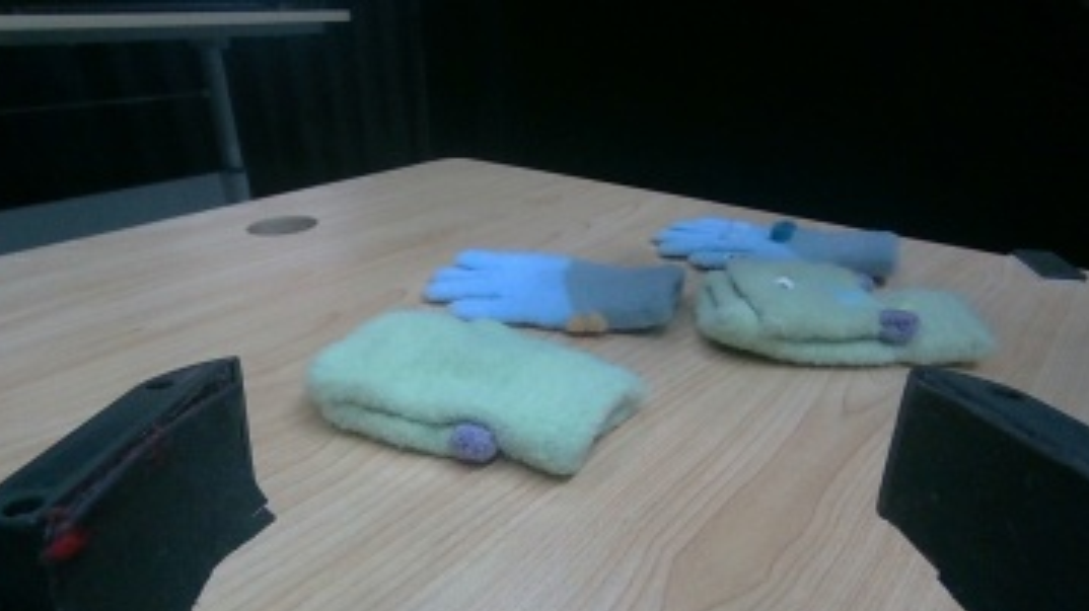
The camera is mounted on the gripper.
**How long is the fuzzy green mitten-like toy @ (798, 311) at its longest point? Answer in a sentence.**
The real-world length of the fuzzy green mitten-like toy @ (798, 311) comes to approximately 11.7 cm.

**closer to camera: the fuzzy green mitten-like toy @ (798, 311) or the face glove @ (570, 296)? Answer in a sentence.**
When the fuzzy green mitten-like toy @ (798, 311) and the face glove @ (570, 296) are compared by distance to the camera, the closer is the fuzzy green mitten-like toy.

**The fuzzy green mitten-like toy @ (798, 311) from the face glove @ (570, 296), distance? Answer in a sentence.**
Between the fuzzy green mitten-like toy @ (798, 311) and the face glove @ (570, 296), the distance is 10.1 cm.

